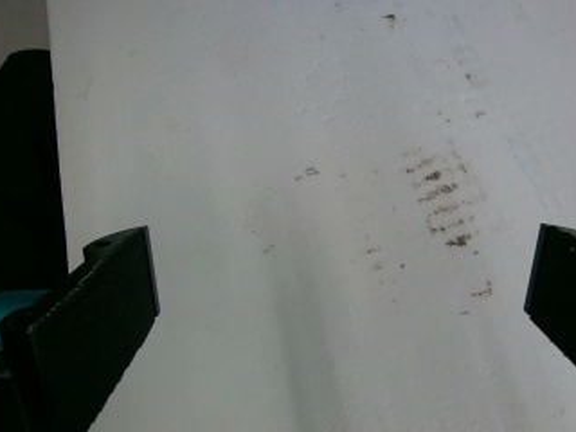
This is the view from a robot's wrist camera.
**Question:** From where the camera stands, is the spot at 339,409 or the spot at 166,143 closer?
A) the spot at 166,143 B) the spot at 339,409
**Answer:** B

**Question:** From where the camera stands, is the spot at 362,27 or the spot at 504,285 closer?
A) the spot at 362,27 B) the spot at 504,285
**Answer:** B

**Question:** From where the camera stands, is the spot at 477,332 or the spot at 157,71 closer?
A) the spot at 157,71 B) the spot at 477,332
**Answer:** B

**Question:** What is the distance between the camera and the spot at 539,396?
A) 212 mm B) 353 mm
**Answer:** A

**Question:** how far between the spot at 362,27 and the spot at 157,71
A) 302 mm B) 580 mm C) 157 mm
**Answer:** C

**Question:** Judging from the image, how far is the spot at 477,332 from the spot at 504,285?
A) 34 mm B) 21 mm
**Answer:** A

